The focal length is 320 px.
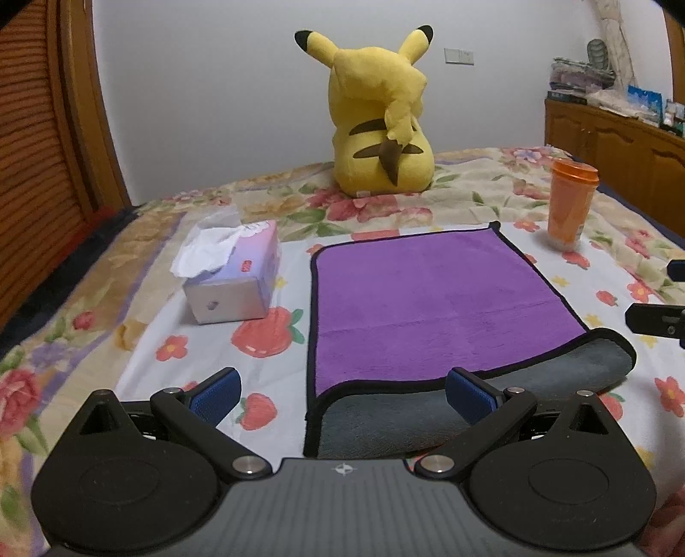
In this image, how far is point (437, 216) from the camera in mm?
579

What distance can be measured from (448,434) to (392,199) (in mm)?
536

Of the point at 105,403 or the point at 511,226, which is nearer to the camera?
the point at 105,403

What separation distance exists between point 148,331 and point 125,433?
1.118 feet

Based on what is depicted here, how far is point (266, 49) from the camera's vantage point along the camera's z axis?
1210mm

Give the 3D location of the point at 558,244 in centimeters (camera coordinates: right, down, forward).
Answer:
(33.5, -8.3, 41.7)

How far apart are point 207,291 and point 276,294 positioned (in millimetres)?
91

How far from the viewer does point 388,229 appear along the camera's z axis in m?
0.55

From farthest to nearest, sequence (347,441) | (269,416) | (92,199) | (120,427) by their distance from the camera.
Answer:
(92,199) → (269,416) → (347,441) → (120,427)

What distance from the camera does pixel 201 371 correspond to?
0.960 ft

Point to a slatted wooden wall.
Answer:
(38, 150)

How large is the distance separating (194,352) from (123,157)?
1.81 metres

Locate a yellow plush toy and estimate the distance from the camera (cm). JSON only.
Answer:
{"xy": [379, 116], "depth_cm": 60.6}

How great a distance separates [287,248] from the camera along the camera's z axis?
490mm

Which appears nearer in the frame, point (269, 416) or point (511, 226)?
point (269, 416)

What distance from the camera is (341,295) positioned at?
36.9 cm

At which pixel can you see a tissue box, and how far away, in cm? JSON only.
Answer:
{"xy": [233, 274], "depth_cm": 32.7}

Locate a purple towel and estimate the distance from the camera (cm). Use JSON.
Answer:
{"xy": [433, 300], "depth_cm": 34.6}

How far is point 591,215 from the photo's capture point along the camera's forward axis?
54.4cm

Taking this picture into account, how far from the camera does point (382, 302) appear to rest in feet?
1.15

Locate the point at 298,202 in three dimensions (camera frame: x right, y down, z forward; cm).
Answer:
(-11.4, -22.3, 73.1)

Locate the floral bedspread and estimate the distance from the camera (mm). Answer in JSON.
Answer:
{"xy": [85, 300], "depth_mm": 417}
